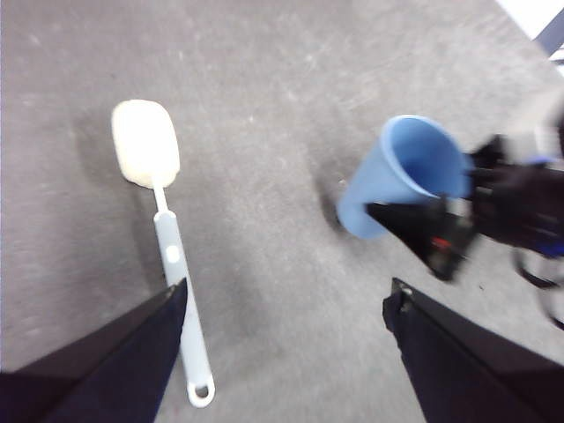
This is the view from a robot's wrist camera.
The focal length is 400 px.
L/R offset to the handle at pixel (200, 387) from the tips (centimeters)?
Answer: left by 7.0cm
Tell me how much farther the gripper must advance to line up with the handle at pixel (200, 387). [centimeters]
Answer: ~13.5cm
Is the handle at pixel (200, 387) higher or lower than the gripper's aim point in the wrist camera, and by what distance (centimeters)?
Answer: down by 17.0cm
